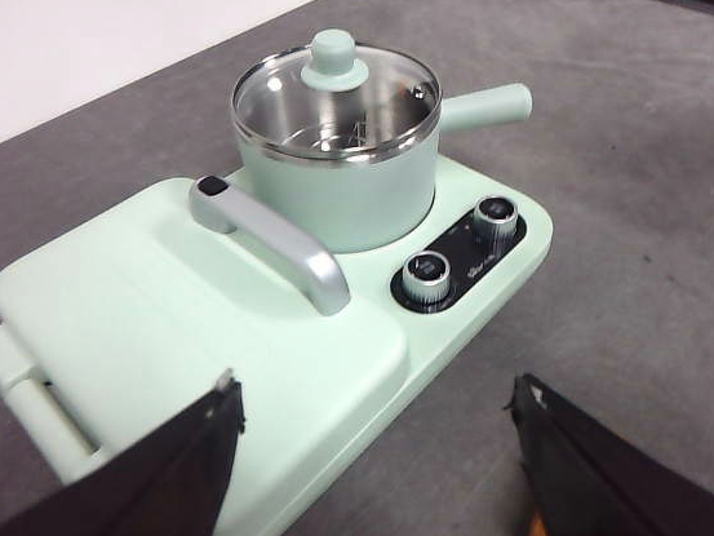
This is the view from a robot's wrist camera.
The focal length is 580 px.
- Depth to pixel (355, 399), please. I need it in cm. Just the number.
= 32.4
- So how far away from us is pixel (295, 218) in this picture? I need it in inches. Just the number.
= 16.8
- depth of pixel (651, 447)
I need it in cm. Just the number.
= 38.3
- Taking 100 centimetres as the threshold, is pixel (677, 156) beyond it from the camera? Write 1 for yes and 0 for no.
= 0
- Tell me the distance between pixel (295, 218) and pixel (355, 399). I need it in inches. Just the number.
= 6.1
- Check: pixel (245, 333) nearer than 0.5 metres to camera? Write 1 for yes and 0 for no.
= 1
